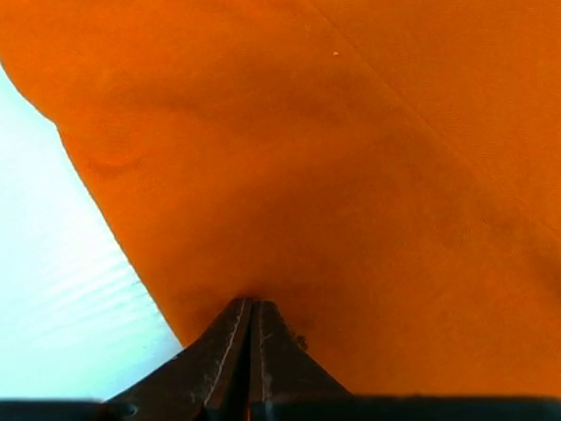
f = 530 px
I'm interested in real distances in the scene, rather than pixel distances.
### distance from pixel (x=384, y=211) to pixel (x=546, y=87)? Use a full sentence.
Measured point to point, pixel (x=384, y=211) and pixel (x=546, y=87) are 2.3 inches apart.

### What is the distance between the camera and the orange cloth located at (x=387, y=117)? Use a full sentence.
From where the picture was taken, the orange cloth located at (x=387, y=117) is about 5.9 inches away.

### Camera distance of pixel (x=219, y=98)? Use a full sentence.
From the lens, pixel (x=219, y=98) is about 5.6 inches away.

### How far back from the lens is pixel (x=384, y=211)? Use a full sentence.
Judging by eye, pixel (x=384, y=211) is 5.9 inches from the camera.

